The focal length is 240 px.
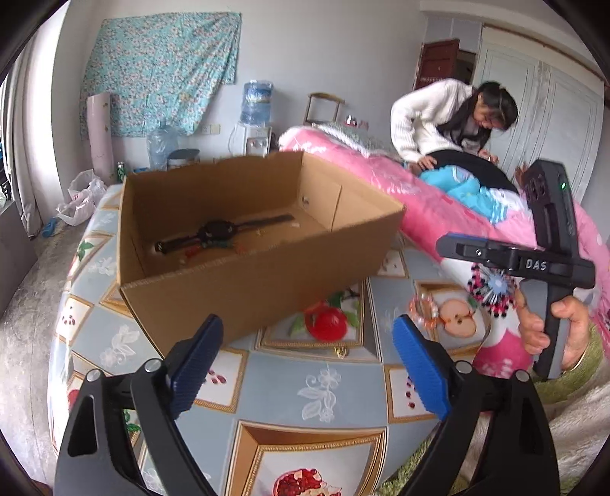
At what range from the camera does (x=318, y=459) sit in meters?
0.140

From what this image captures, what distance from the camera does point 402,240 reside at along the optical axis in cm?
39.7

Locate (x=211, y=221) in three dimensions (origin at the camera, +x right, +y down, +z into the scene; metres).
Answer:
(-0.144, -0.055, 0.338)

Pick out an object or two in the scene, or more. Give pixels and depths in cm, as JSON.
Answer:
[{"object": "cardboard box", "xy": [244, 267], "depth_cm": 15.9}, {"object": "patterned bed cover", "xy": [267, 405], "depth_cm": 17.5}]

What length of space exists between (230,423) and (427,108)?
1163mm

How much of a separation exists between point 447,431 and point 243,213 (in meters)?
0.390

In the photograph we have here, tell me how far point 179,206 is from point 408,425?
395 mm

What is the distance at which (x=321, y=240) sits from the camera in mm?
192

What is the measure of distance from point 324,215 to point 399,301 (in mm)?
187

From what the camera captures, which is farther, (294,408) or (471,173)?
(471,173)

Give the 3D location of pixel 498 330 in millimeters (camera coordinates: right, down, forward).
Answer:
(347, 131, 302)

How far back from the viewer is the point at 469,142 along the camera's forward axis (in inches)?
32.49

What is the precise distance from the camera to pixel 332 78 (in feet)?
5.973

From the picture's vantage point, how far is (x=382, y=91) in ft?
7.021

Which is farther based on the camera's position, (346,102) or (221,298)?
(346,102)

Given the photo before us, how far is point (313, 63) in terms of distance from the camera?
1.645 meters

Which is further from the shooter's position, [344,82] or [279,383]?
[344,82]

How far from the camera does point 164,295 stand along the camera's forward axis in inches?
5.16
